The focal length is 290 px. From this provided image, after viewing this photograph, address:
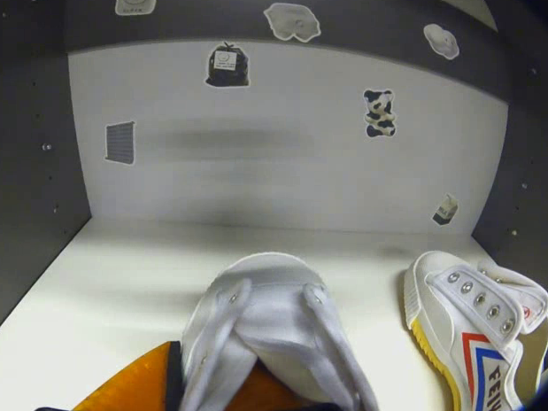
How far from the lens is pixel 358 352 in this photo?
17.3 cm

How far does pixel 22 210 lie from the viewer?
15.1 centimetres

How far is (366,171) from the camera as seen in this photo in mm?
290

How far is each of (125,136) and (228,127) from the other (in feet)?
0.331

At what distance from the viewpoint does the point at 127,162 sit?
9.90 inches

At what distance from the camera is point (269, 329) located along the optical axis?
4.26 inches

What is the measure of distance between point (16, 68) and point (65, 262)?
0.664ft

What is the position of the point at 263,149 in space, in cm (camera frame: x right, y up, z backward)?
(-0.8, 6.0, -26.4)

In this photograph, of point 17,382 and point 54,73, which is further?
point 54,73

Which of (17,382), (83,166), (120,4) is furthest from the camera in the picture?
(83,166)

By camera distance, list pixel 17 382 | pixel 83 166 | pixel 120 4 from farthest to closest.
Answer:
pixel 83 166 → pixel 120 4 → pixel 17 382

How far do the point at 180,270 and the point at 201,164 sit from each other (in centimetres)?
11.6

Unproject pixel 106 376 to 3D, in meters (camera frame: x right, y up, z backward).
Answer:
(-0.091, -0.120, -0.120)

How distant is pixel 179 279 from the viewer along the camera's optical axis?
0.219m

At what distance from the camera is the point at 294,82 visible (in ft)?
0.759

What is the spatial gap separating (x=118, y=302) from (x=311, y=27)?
0.305 m

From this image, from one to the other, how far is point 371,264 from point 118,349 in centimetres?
24.3

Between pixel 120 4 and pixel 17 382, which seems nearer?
pixel 17 382

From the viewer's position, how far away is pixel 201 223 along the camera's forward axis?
305 millimetres

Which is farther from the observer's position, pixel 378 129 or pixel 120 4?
pixel 378 129

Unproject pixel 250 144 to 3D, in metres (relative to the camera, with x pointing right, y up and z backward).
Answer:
(-0.020, 0.064, -0.260)

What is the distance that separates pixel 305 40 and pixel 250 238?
8.89 inches

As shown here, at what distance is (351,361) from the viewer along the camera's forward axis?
0.095m
